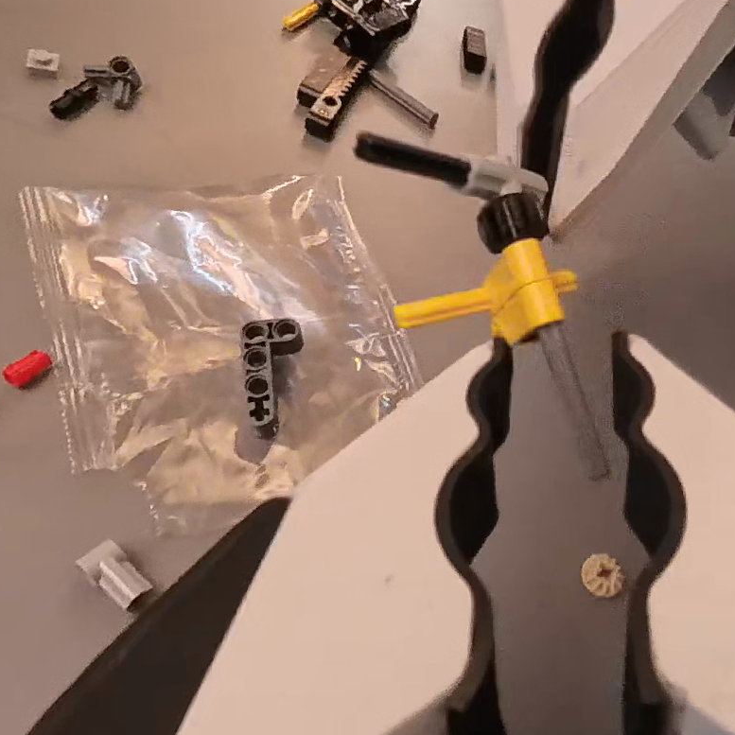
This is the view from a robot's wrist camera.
please estimate depth for the black gear @ (510, 219)
[1] 9.0 centimeters
[2] 14.1 centimeters
[3] 22.1 centimeters
[4] 5.8 centimeters
=> [2]
Give me the range from the camera to the small lego assembly @ (521, 293).
[1] 51.1 centimeters
[2] 14.0 centimeters
[3] 33.2 centimeters
[4] 21.5 centimeters
=> [2]
In this image, is pixel (715, 226) over 20 centimeters away from the camera?
[1] Yes
[2] No
=> [1]
Report the depth value at pixel (676, 55).
[1] 30.3 centimeters
[2] 14.3 centimeters
=> [2]
Order the grey axle @ (575, 401) and pixel (571, 446) by distance to the camera: which is closest?
[1] pixel (571, 446)
[2] the grey axle @ (575, 401)
=> [2]
What's the distance between the small lego assembly @ (521, 293) and the grey axle @ (575, 401)?
[1] 2.9 centimeters
[2] 1.8 centimeters
=> [1]
